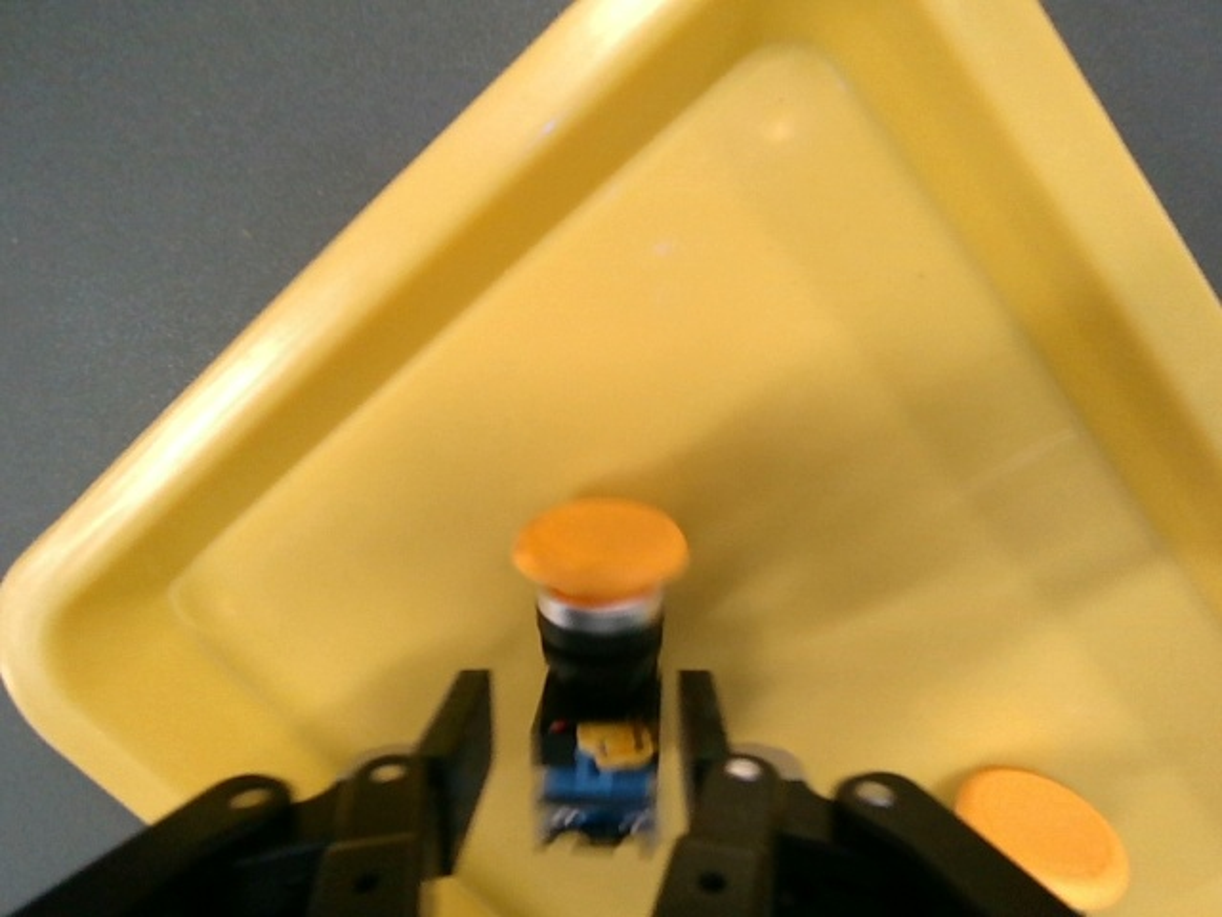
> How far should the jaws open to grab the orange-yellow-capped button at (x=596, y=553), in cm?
Around 3.9 cm
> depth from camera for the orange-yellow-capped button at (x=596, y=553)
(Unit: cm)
Around 16.2 cm
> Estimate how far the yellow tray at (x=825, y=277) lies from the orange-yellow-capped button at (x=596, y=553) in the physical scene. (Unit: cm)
Around 8.0 cm
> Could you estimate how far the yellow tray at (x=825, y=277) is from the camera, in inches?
Around 6.5 in
